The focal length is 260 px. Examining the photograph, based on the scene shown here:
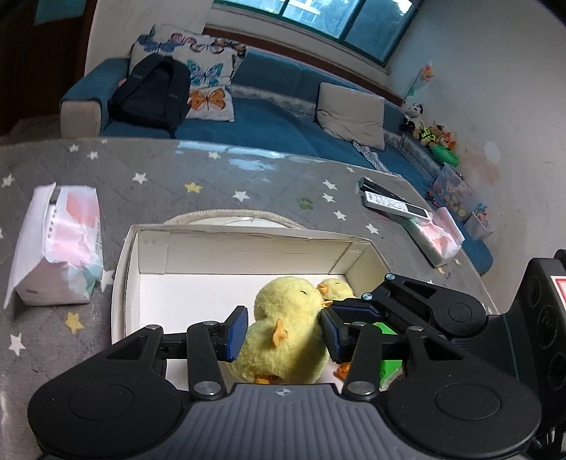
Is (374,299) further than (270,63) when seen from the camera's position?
No

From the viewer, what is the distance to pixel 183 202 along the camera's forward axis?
0.339 metres

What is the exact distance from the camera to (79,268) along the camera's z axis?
17.6 centimetres

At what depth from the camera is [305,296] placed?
147mm

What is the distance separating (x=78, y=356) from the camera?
168 millimetres

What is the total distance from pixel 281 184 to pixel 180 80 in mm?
989

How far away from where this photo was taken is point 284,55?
166.6 cm

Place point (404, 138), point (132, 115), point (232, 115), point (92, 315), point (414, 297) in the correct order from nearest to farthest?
point (414, 297) < point (92, 315) < point (132, 115) < point (232, 115) < point (404, 138)

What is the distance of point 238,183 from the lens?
16.17 inches

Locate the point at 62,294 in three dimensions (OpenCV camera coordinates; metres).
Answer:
(-0.204, 0.042, 0.174)

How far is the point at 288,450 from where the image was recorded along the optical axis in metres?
0.041

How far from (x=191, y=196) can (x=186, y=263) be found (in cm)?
13.3

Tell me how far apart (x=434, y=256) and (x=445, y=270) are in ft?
0.195

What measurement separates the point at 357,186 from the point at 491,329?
1.594 feet

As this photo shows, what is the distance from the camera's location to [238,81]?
4.732 feet

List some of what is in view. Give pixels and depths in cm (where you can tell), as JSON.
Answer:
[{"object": "tissue pack", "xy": [57, 248]}, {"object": "white cardboard box", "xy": [248, 235], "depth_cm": 25.9}, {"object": "blue sofa", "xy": [265, 120], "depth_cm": 141.7}, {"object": "black backpack", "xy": [152, 92], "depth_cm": 91.2}, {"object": "big yellow plush chick", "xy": [283, 318], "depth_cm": 14.1}]

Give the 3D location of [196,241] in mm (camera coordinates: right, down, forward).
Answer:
(-84, -7, 241)

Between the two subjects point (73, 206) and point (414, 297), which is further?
point (73, 206)
